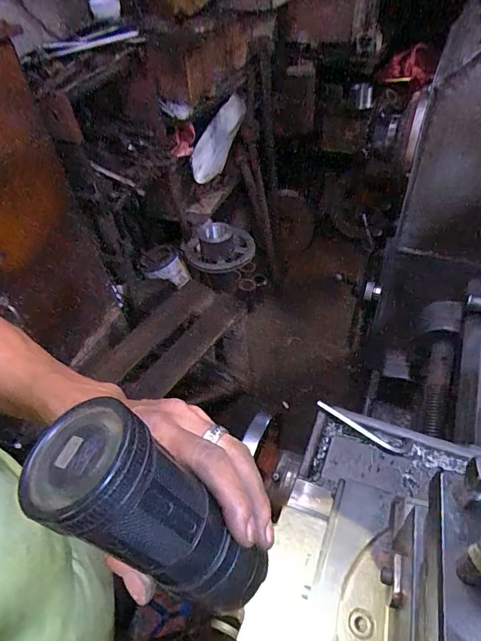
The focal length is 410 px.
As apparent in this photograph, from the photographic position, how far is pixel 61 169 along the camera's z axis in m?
0.993

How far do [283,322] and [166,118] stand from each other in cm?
86.9

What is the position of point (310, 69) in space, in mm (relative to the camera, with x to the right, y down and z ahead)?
(250, -896, 1477)

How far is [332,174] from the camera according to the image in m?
1.629

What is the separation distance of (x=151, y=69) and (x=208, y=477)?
1256mm

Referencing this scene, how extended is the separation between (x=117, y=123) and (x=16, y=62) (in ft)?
1.254

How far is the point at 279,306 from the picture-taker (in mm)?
1750

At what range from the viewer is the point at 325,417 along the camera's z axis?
464mm

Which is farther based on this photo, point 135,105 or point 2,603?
point 135,105

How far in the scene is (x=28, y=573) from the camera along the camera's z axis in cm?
30.6

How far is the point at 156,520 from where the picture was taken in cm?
16.9

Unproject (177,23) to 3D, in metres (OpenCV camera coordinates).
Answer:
(-0.188, -0.882, 1.228)

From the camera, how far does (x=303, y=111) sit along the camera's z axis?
153.1 centimetres

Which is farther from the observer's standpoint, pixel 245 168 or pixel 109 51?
pixel 245 168

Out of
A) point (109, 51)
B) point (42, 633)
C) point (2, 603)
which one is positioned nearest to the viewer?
point (2, 603)

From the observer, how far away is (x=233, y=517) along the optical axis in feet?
0.676

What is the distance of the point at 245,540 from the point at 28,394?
0.197m

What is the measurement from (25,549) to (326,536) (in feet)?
0.775

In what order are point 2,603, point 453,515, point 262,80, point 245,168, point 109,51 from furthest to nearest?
1. point 245,168
2. point 262,80
3. point 109,51
4. point 2,603
5. point 453,515

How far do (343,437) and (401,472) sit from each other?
0.215 ft

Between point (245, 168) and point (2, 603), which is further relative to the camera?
point (245, 168)

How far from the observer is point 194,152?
1.495 m

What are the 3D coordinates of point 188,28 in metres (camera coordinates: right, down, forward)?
(-0.153, -0.863, 1.221)
